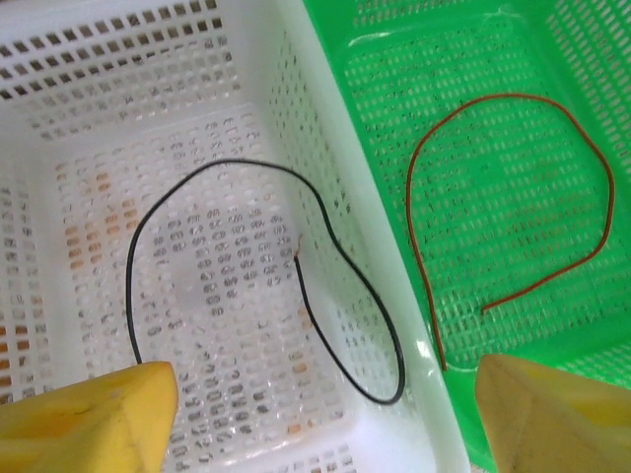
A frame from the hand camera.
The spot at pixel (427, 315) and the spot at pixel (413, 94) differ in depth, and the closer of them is the spot at pixel (427, 315).
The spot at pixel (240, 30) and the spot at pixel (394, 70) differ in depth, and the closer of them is the spot at pixel (240, 30).
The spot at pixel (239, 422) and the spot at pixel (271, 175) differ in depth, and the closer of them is the spot at pixel (239, 422).
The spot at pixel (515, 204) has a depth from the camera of 12.3 inches.
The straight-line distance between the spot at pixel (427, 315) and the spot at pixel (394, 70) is 8.5 inches.
